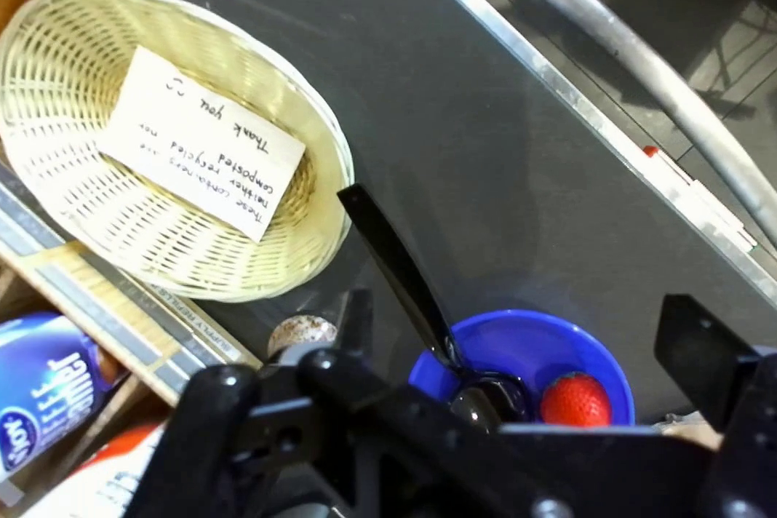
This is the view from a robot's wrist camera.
### Grasp planning: width of the handwritten note at pixel <205, 142>?
A) 0.8 inches B) 1.5 inches C) 3.0 inches
C

### Camera distance of the counter at pixel <478, 175>?
A) 27.1 inches B) 13.7 inches C) 9.7 inches D) 19.3 inches
B

### what is distance between the strawberry at pixel <578, 399> and the black spoon at pixel <413, 300>
A) 3.0 inches B) 1.8 inches C) 1.1 inches D) 4.8 inches
D

### What is the longest dimension of the handwritten note at pixel <205, 142>?
A) 3.1 inches B) 2.0 inches C) 4.9 inches
C

### Work out how far the black spoon at pixel <413, 300> is from the camera's viewpoint.
A) 12.6 inches B) 18.7 inches C) 8.5 inches D) 5.8 inches
A

